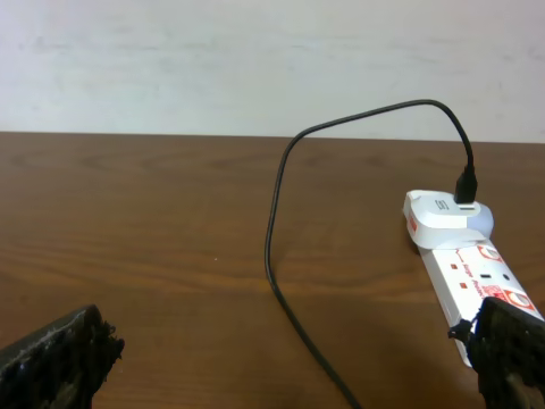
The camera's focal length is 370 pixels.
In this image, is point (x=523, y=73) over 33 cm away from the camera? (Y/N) Y
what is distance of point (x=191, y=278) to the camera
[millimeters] Depth: 338 mm.
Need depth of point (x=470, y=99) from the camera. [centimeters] Approximately 55.0 cm.
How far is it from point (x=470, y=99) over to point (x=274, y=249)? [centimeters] 40.8 cm
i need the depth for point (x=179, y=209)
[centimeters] Depth: 43.2 cm.
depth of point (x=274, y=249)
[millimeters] Around 367 mm.
